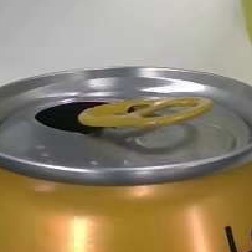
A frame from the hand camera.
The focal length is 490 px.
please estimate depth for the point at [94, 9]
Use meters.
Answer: 0.459 meters
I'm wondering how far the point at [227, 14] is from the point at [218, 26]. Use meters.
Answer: 0.015 meters
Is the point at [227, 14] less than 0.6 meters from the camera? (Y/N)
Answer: Y
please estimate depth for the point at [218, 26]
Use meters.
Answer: 0.421 meters
